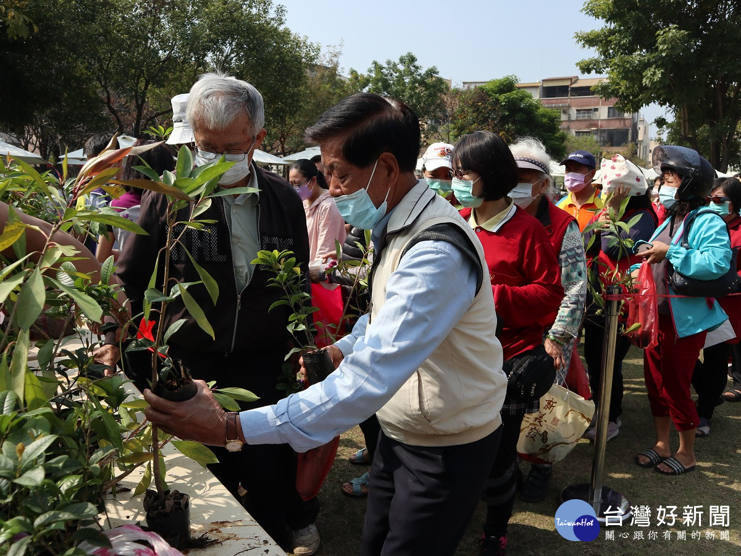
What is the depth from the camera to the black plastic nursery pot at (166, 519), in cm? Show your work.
Opposite edges: (175, 489), (175, 548)
Actual size parallel to the image plane ≈ 14.1 cm
Size in the image = 548 − 489 = 59 px
Focal length ≈ 620 px
Depth = focal length × actual size / size in the image = 620 × 14.1 / 59 = 148.2 cm
